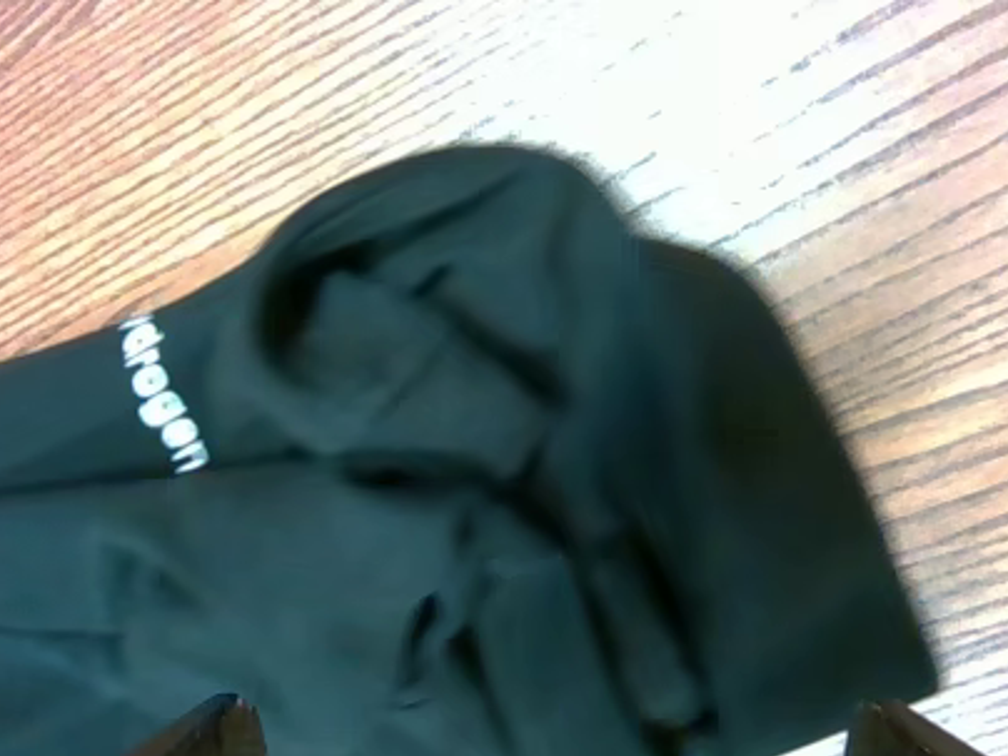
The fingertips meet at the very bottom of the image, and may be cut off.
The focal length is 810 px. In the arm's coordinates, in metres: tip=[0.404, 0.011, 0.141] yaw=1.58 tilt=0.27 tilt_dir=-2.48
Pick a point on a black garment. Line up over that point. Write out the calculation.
Black garment: pixel (505, 545)
Spot straight below the gripper: (635, 463)
Gap right in the picture ≈ -0.036 m
Gap up in the picture ≈ -0.025 m
Picture right, in the arm's axes = (cos(yaw), sin(yaw)) = (cos(1.58), sin(1.58)) = (-0.009, 1.000)
Picture up, in the arm's axes = (-sin(yaw), cos(yaw)) = (-1.000, -0.009)
Move = gap right × picture right + gap up × picture up = -0.036 × (-0.009, 1.000) + (-0.025) × (-1.000, -0.009) = (0.025, -0.036) m
Target = tip + move = (0.404, 0.011) + (0.025, -0.036) = (0.429, -0.025) m
Distance to move = √(0.025² + (-0.036)²) = 0.044 m
Lined up before moving (within 0.02 m)? 0.044 ≥ 0.02, so no
